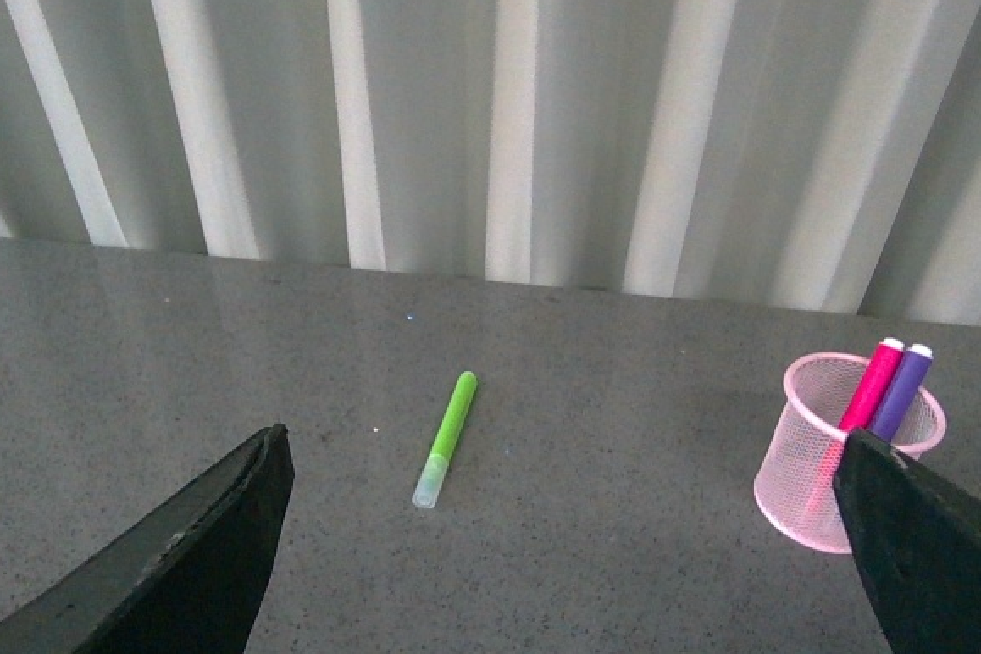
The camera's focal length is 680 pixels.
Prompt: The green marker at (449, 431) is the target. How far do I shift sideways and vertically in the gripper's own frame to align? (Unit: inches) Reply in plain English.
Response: In the gripper's frame, pointing the fingers straight at the green marker at (449, 431) calls for a shift of 1.6 inches to the left and 9.8 inches down.

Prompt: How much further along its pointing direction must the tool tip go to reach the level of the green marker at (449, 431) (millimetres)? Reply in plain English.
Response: The gripper's remaining advance to be level with the green marker at (449, 431) is 303 millimetres.

